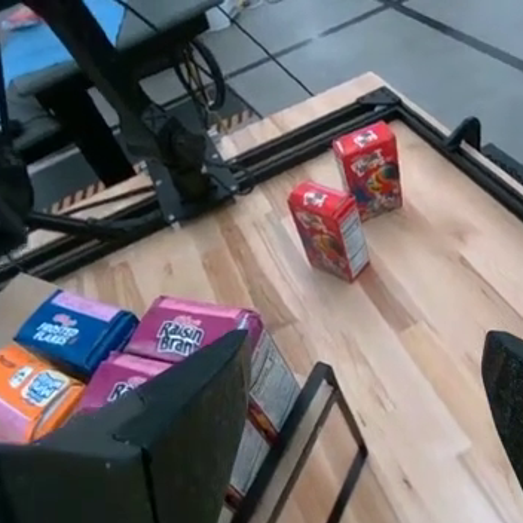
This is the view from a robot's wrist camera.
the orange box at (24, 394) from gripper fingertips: 24.1 cm.
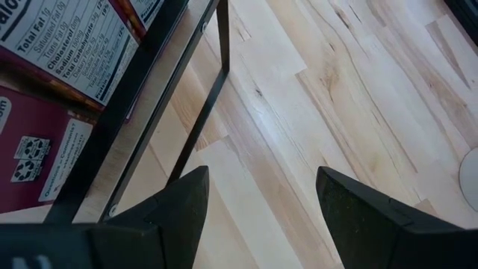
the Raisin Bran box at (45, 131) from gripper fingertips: 9.1 cm.
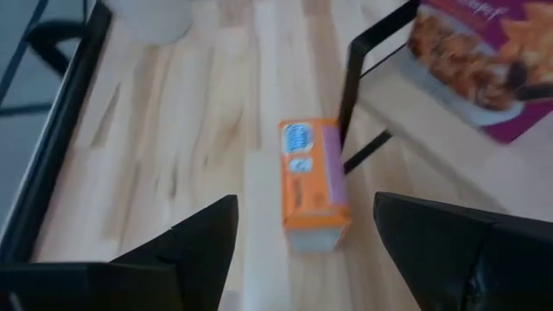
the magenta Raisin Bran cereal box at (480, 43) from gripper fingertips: 11.1 cm.
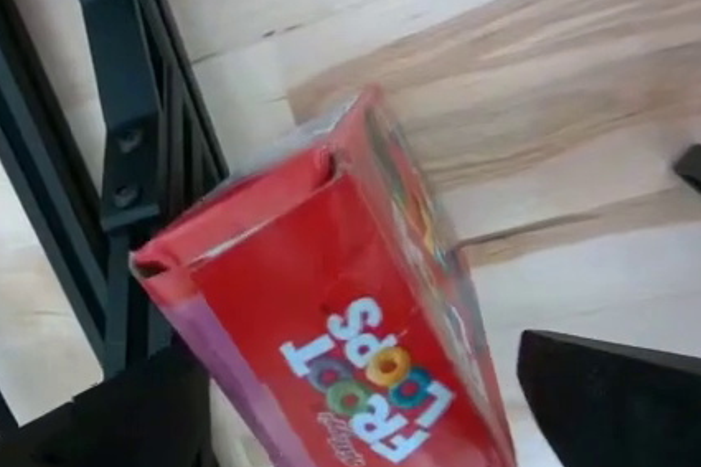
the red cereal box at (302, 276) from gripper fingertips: 3.5 cm.
